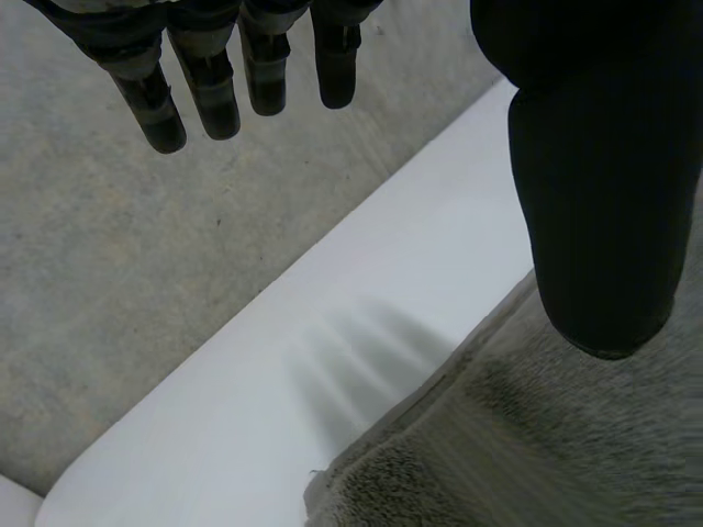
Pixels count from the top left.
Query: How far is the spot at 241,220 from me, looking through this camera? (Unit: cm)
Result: 52.1 centimeters
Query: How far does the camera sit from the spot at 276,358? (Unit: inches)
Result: 16.1 inches
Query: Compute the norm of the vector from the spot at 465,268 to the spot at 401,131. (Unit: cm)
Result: 30.1 centimeters
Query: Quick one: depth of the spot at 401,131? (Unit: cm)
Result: 57.9 centimeters
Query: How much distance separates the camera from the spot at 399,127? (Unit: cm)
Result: 57.6 centimeters
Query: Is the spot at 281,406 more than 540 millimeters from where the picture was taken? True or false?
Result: False
